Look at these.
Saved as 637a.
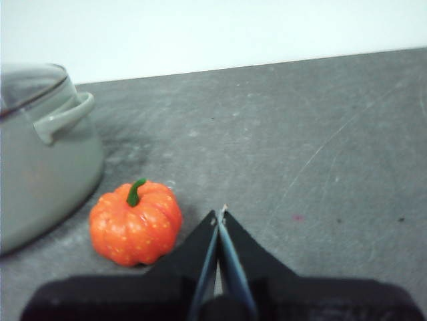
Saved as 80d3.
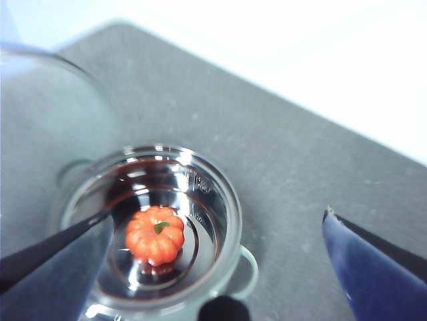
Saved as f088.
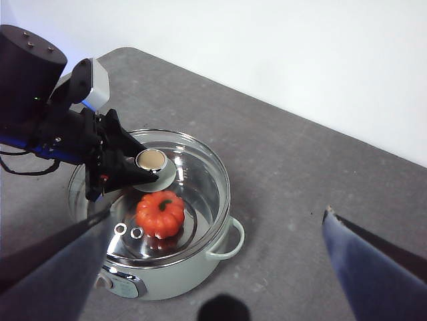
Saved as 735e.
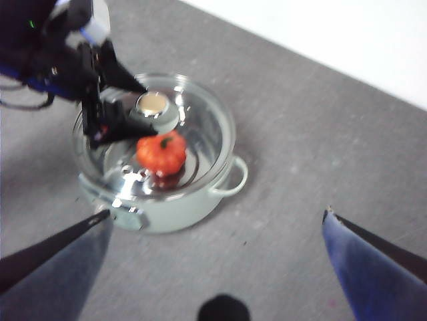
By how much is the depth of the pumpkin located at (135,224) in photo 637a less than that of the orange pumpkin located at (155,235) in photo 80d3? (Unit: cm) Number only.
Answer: 14.4
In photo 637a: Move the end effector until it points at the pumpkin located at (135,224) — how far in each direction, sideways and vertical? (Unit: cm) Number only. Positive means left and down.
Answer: (6.9, 7.0)
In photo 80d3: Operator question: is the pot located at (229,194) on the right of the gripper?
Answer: Yep.
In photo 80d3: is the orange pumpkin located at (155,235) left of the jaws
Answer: Yep.
